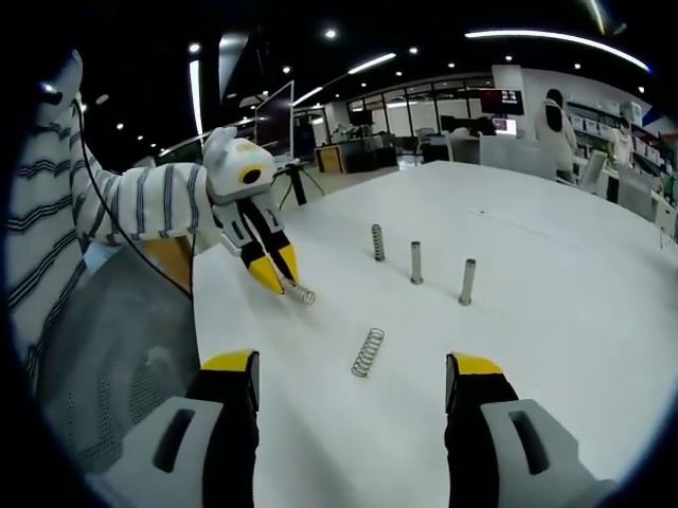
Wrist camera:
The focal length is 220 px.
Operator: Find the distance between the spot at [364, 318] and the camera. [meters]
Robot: 0.255 meters.
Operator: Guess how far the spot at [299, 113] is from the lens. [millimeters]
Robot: 5111 millimeters.
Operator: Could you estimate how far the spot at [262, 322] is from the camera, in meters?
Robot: 0.276 meters.
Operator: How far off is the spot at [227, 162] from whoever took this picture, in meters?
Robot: 0.192 meters.
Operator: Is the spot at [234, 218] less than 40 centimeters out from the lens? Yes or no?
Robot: Yes.
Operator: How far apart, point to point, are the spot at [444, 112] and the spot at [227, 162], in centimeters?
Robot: 588.4 centimeters.
